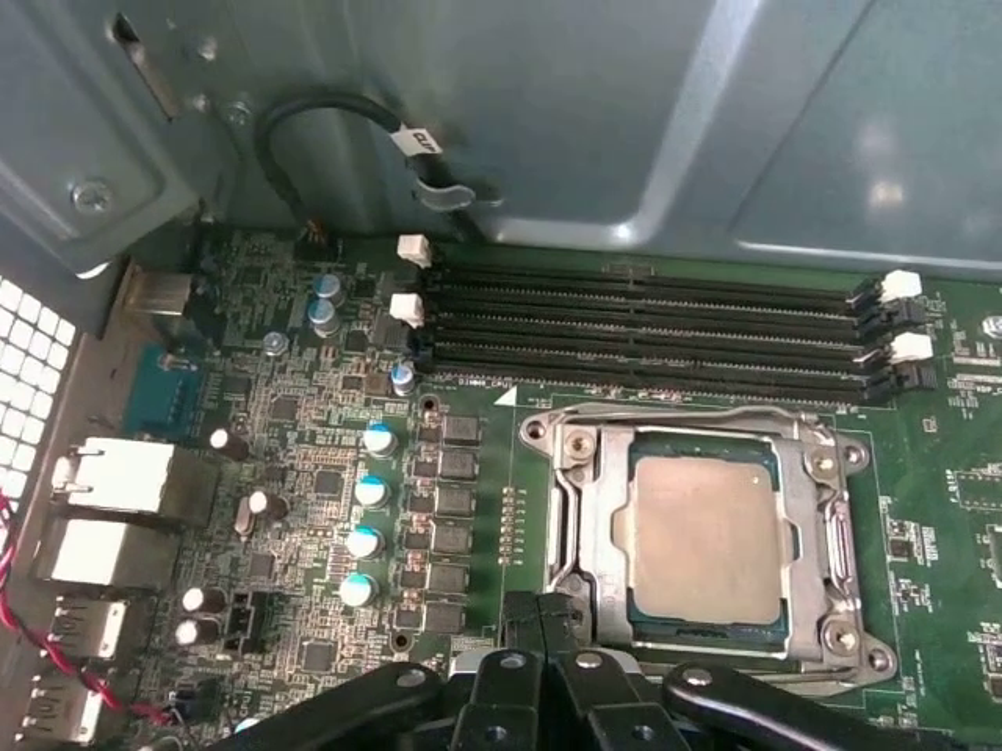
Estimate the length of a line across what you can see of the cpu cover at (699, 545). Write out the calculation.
True size ≈ 8.3 cm
Edges: (548, 543), (853, 549)
Size in pixels = √((853 − 548)² + (549 − 543)²) = 305 px
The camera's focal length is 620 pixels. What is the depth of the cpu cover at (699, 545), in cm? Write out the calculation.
Depth = focal length × true size / size in pixels = 620 × 8.3 / 305 = 16.9 cm
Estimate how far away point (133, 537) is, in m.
0.148
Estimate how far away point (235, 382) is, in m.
0.187
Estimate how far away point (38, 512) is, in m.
0.142
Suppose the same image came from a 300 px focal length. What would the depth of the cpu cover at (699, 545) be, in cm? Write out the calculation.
Depth = focal length × true size / size in pixels = 300 × 8.3 / 305 = 8.2 cm
